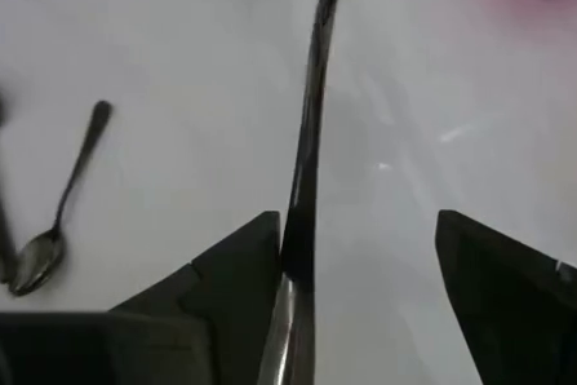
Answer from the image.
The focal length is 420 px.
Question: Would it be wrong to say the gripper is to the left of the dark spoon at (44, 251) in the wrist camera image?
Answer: Yes.

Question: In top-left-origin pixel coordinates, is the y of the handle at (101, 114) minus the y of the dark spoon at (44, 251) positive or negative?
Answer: Negative.

